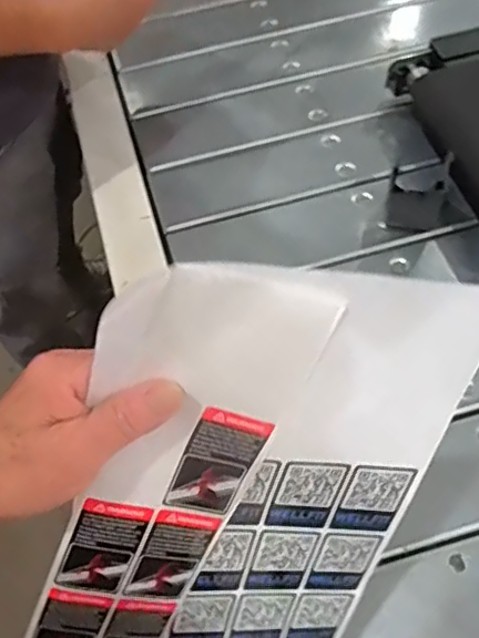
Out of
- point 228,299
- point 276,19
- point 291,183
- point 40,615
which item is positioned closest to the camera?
point 228,299

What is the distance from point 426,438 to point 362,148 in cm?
55.9

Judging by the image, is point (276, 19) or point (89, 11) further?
point (276, 19)

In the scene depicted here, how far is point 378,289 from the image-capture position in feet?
0.883

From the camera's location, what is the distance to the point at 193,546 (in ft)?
1.104

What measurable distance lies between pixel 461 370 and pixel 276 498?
114 mm

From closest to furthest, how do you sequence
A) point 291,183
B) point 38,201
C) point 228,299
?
1. point 228,299
2. point 291,183
3. point 38,201

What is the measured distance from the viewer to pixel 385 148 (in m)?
0.807

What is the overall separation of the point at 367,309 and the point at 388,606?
0.351 meters

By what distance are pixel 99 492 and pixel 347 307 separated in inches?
5.70

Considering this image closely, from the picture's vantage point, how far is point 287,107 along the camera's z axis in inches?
33.67

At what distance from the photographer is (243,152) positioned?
81.4 cm

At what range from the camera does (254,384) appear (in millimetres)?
289

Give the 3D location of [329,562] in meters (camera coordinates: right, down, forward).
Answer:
(0.051, 0.139, 0.370)

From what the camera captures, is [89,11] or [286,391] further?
[89,11]

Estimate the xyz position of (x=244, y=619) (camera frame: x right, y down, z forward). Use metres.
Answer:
(0.003, 0.180, 0.384)

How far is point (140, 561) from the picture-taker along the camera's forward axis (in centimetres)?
33.3

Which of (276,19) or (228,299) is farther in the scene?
(276,19)

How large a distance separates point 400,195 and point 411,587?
39.8 cm

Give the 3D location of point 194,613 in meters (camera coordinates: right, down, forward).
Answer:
(-0.026, 0.171, 0.372)

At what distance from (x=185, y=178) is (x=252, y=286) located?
565 mm

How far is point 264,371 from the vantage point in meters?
0.285

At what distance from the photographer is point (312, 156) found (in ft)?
2.627
